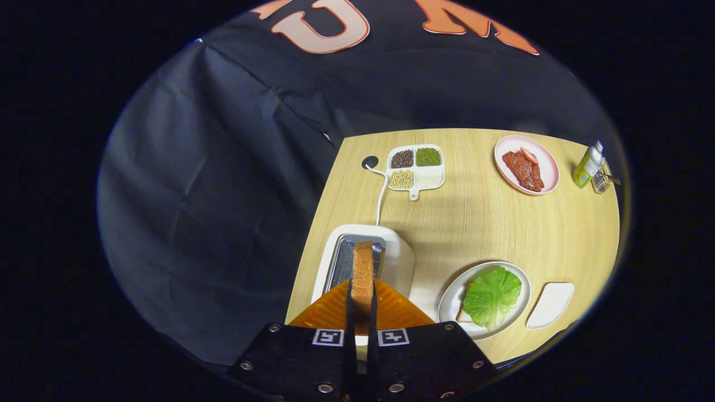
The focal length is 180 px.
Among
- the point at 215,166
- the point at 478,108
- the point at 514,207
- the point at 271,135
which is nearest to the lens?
the point at 514,207

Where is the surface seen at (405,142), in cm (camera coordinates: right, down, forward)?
(13.9, -24.4, 54.3)

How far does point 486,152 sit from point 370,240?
43.4 cm

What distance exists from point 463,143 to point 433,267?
0.405 m

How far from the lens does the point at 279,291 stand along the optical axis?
2.566ft

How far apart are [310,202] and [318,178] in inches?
6.25

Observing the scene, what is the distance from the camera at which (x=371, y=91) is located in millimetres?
543

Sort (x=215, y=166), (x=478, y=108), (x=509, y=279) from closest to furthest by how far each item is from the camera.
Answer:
(x=509, y=279) → (x=478, y=108) → (x=215, y=166)

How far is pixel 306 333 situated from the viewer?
62 millimetres

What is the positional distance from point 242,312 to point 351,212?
0.757 metres

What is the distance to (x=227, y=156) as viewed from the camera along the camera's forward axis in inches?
24.05

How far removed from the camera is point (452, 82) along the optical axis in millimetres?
369

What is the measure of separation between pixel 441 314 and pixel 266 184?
2.948 feet

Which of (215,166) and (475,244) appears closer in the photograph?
(475,244)

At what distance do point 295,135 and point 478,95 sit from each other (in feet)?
2.574

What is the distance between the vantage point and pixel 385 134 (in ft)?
1.981

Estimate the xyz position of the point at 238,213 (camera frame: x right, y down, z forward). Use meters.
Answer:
(-0.537, 0.024, 0.668)

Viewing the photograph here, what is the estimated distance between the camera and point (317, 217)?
551 mm

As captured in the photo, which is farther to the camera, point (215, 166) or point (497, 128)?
point (215, 166)

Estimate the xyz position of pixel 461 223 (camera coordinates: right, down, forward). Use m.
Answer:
(0.219, 0.039, 0.362)

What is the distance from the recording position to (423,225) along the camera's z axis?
399 mm

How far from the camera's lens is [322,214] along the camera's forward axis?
545mm
